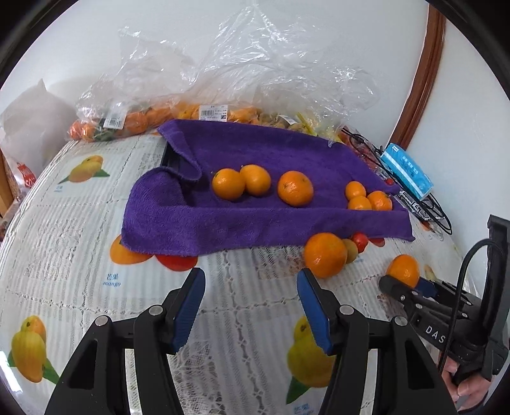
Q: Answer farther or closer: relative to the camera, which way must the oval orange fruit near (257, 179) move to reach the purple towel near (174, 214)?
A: Closer
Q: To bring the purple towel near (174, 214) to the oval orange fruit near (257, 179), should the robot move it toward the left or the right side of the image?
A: Right
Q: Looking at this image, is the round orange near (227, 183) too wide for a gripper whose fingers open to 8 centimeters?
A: No
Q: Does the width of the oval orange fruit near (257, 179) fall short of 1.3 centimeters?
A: No
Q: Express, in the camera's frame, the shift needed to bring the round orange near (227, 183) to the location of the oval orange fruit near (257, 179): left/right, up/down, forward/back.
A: 3.0 centimeters right / 0.8 centimeters up / 1.7 centimeters forward
